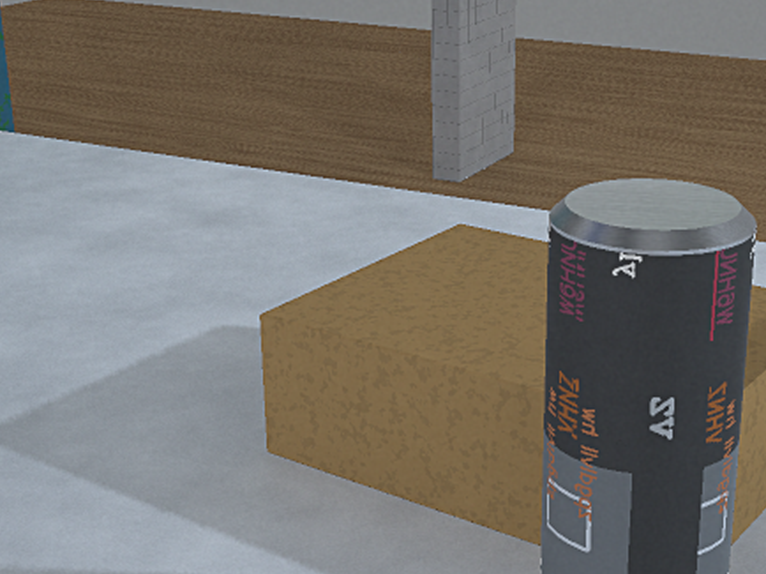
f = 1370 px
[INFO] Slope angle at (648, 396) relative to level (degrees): 90
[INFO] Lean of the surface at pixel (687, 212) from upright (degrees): 90
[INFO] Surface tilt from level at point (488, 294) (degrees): 0
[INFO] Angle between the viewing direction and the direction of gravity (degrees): 69
